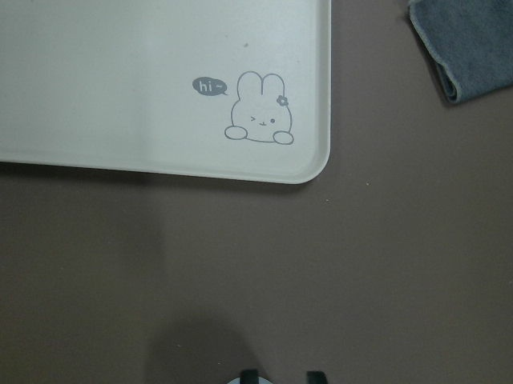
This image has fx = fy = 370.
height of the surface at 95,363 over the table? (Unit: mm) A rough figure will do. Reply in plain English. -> The surface at 95,363 is 0 mm above the table.
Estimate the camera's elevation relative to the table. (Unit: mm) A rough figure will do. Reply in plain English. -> The camera is 295 mm above the table.
